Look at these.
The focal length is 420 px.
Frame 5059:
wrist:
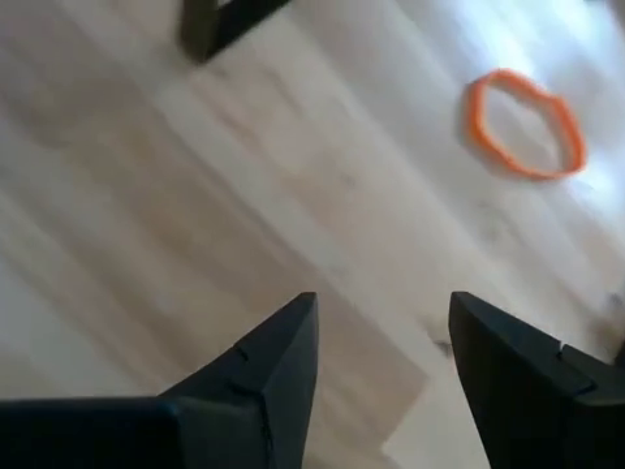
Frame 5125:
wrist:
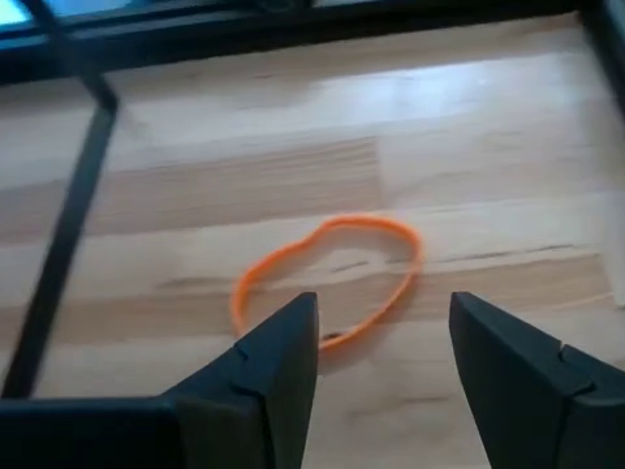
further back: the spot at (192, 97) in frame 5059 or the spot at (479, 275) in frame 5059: spot at (479, 275) in frame 5059
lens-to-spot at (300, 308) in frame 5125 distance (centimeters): 9.3
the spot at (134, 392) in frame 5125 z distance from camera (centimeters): 15.0
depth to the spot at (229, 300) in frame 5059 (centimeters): 14.4
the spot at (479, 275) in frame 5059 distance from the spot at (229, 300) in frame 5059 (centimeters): 10.6
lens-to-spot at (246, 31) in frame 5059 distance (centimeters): 14.9
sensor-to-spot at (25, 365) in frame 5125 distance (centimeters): 16.3
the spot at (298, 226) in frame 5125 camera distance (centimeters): 16.5
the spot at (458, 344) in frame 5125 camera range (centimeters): 9.6
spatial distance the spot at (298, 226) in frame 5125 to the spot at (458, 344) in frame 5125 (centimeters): 8.5
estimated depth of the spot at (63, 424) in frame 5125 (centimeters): 3.7
